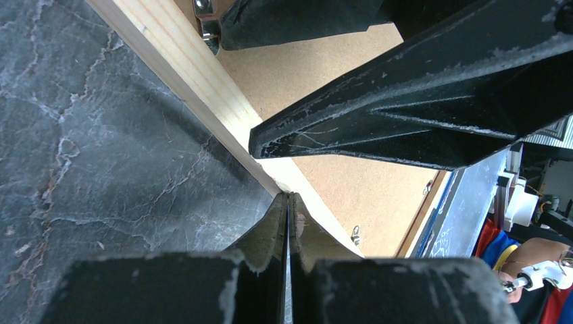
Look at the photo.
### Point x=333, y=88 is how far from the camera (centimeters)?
7.5 centimeters, roughly.

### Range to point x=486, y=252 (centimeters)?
It's 107.1 centimeters away.

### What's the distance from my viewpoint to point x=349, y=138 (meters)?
Its depth is about 0.097 meters.

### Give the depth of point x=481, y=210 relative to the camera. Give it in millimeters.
726 millimeters or so.

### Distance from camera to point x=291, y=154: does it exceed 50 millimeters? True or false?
true

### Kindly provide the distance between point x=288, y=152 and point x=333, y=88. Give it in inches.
About 1.0 inches.

